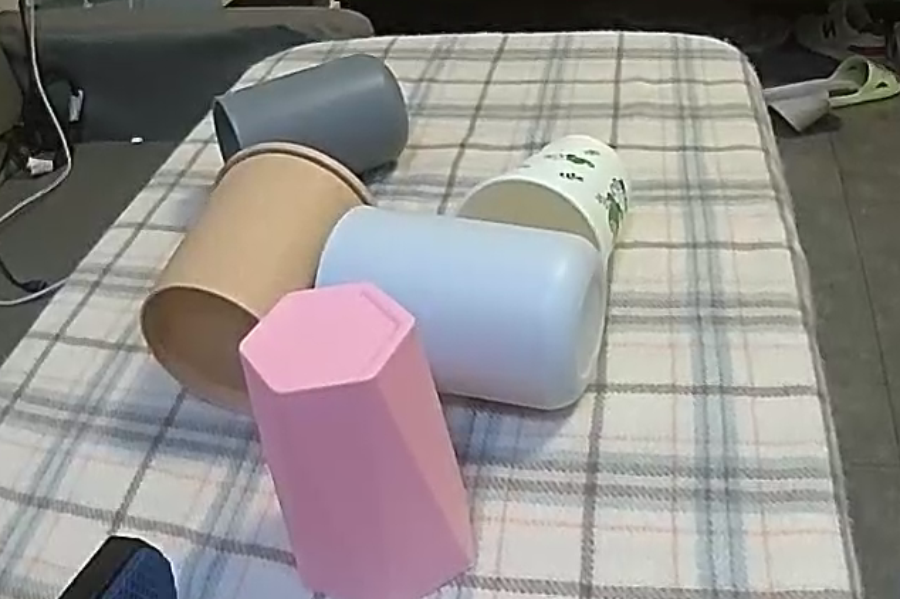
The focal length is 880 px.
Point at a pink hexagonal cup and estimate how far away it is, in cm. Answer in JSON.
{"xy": [355, 447], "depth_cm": 24.4}
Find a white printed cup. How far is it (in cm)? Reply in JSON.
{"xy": [551, 196], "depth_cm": 36.3}
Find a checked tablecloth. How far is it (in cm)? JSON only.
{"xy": [657, 594], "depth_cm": 28.0}
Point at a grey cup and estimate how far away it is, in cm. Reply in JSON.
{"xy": [310, 118], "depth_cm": 47.1}
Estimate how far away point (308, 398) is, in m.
0.235
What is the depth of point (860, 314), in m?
1.175
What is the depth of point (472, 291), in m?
0.322
